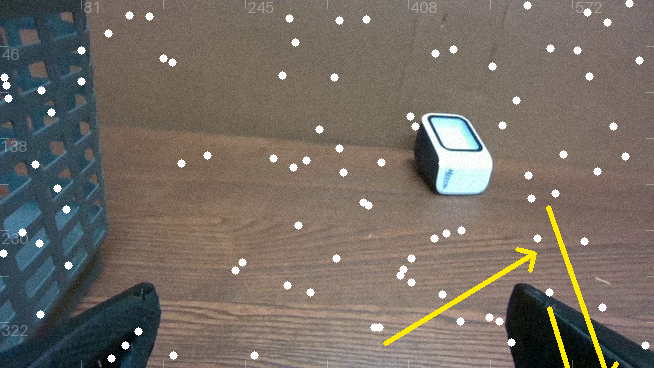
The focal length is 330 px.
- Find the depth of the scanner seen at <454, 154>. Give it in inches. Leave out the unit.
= 19.0
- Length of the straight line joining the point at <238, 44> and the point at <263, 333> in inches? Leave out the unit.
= 18.2
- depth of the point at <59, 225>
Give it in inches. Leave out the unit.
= 8.6
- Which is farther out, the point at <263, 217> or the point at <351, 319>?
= point at <263, 217>
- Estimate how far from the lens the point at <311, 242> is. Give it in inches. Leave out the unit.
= 14.7
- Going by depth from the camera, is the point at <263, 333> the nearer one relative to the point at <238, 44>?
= yes
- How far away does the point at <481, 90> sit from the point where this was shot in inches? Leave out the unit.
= 23.3
